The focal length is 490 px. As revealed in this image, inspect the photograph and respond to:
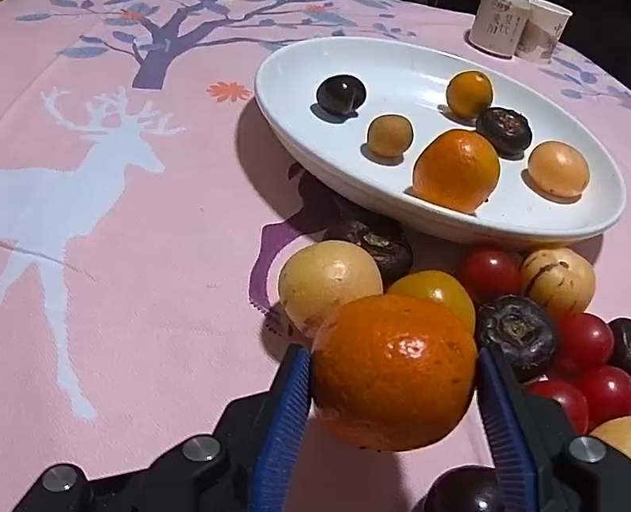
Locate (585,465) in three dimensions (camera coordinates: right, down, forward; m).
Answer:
(0.044, 0.036, 0.067)

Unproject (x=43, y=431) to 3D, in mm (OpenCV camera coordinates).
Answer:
(-95, 59, 139)

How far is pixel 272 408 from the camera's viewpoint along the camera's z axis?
0.096 metres

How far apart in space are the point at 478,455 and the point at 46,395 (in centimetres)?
15.8

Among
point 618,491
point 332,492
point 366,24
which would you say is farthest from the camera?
point 366,24

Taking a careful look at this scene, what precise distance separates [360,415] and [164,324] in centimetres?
10.3

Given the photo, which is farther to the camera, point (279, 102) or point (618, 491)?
point (279, 102)

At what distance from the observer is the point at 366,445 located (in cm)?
11.6

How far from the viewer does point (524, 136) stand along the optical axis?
1.049 ft

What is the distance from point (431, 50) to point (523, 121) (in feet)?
0.384

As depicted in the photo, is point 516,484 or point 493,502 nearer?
point 516,484

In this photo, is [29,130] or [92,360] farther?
[29,130]

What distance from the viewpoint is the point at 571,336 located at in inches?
7.31

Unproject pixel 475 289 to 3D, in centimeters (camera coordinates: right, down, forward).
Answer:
(7.2, 1.6, 21.0)

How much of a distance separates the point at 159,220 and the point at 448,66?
0.293 m

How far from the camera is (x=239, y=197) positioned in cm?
25.4

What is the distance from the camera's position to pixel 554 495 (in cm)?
6.6

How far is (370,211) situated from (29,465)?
7.22 inches

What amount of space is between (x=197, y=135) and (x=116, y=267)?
0.393 feet

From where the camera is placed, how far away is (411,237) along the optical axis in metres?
0.248

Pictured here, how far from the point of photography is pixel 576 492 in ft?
0.217

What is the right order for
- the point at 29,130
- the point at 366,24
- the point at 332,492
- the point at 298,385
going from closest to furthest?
the point at 298,385 → the point at 332,492 → the point at 29,130 → the point at 366,24

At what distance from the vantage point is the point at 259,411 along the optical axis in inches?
3.78
